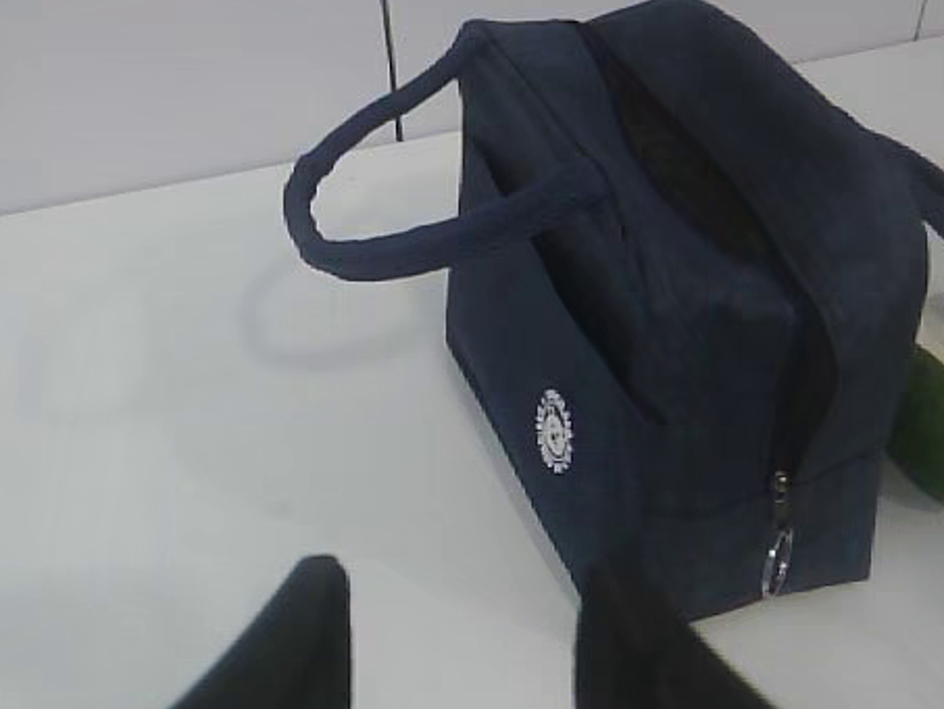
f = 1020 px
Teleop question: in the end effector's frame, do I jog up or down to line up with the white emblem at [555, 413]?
It's down.
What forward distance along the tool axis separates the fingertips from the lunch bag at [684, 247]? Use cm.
About 23.4 centimetres along the axis.
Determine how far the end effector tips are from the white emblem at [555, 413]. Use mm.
307 millimetres, roughly.
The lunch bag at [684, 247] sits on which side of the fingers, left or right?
From what I can see, right.
